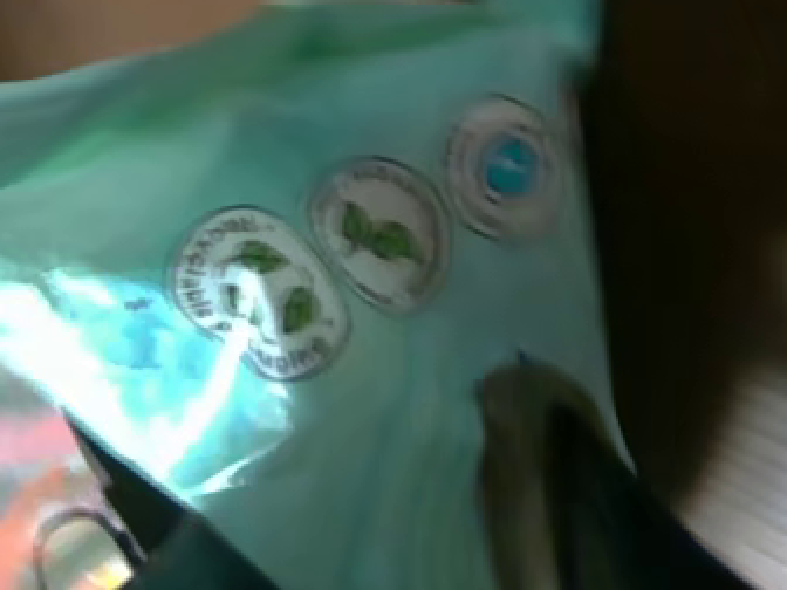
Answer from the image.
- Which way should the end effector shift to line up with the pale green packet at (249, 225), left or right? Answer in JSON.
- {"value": "left"}
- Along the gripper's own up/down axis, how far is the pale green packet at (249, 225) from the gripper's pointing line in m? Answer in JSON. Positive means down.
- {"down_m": -0.043}
